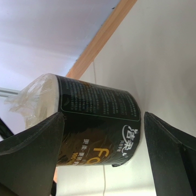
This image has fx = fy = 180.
### Compute the depth of the dark-wrapped roll at pixel (99, 102) in camera coordinates. I need it in centimeters.
18.5

### In terms of distance to the camera, which is greater: pixel (67, 138) or pixel (45, 184)?
pixel (67, 138)

### Is pixel (130, 79) nearer than 17cm to the camera or not?
no

### Find the depth of pixel (185, 151). I need it in centimeters.
7.1

### Q: distance between pixel (65, 123) and pixel (45, 184)? I need it in centimeters.
6.2

### Would you say pixel (193, 72) lies more than 40cm from where the camera is?
no

### Which is farther away in this picture, pixel (65, 123) or pixel (123, 37)?
pixel (123, 37)

